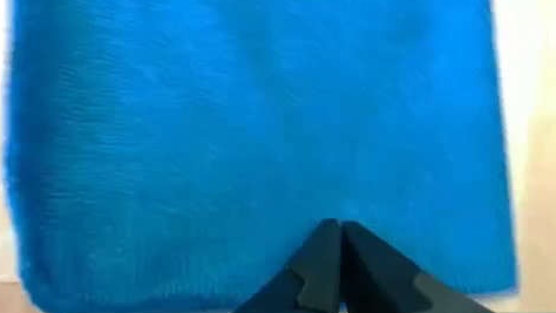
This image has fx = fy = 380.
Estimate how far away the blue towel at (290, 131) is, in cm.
11.4
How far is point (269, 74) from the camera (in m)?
0.109
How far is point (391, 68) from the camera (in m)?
0.122
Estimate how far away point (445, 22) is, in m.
0.130
